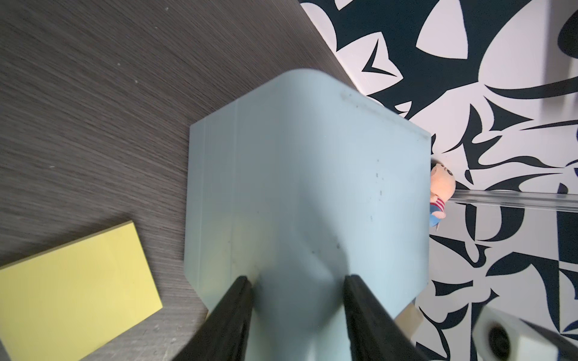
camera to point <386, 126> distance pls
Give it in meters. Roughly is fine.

0.12

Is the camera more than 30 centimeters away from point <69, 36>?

Nope.

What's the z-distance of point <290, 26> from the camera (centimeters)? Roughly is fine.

29

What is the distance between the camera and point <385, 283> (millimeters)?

113

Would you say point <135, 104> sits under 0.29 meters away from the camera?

Yep.

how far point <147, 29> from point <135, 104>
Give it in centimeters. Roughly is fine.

6

